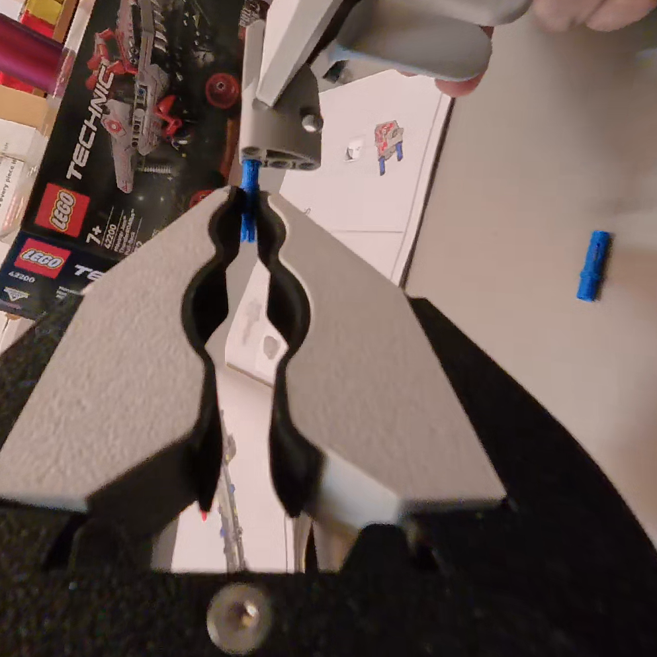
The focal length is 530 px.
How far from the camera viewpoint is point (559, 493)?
7.4 cm

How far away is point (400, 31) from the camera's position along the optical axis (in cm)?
16.2

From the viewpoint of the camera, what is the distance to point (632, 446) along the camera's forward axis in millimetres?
180

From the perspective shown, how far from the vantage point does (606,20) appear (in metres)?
0.176

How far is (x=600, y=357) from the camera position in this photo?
19.1cm

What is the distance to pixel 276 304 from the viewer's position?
107mm

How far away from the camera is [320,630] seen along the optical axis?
54mm

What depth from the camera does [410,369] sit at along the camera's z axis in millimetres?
87

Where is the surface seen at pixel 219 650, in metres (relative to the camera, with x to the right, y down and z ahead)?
(-0.011, 0.028, 0.052)

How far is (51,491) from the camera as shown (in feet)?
0.208
